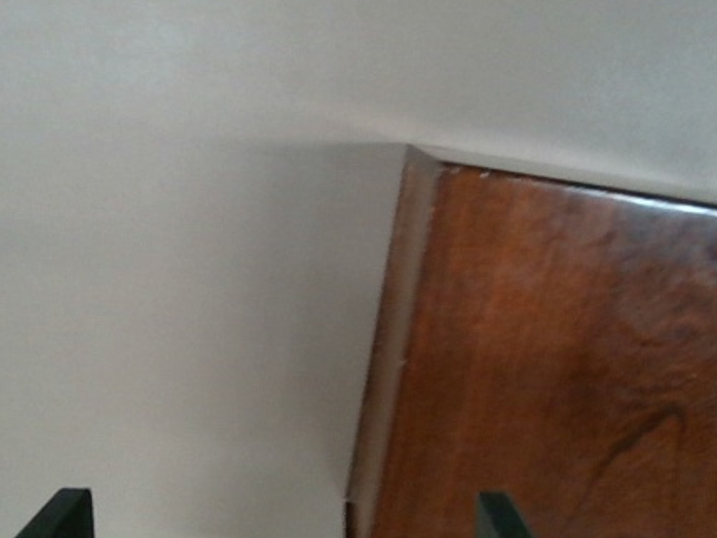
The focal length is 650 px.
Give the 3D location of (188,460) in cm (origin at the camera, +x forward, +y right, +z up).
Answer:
(61.7, -16.5, -18.6)

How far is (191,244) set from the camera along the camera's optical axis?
0.57m

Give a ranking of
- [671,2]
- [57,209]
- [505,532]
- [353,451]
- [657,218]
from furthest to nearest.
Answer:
[353,451], [57,209], [671,2], [657,218], [505,532]

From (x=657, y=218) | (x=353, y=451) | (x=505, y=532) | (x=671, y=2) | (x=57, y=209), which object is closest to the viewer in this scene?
(x=505, y=532)

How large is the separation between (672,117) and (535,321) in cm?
28.7

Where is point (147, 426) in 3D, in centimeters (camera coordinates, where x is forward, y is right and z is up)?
(60.8, -20.2, -15.2)

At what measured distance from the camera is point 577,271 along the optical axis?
0.36 meters

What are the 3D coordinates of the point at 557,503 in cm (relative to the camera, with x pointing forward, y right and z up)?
(38.9, 11.8, -14.0)

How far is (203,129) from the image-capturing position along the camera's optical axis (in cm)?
54.6

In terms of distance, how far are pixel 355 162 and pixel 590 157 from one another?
197 millimetres

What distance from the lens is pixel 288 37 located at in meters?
0.53

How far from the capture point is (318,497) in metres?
0.62

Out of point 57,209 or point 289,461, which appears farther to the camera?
point 289,461

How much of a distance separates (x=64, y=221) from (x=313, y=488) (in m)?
0.34

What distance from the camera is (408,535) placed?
1.293 feet

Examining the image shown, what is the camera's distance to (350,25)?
52.8cm

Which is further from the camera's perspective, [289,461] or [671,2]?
[289,461]

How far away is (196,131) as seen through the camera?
21.52 inches

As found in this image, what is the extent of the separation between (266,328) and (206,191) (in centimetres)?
13.4

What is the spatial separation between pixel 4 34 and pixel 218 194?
0.728 ft

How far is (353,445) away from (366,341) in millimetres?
105

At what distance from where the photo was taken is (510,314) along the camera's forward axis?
1.189 feet
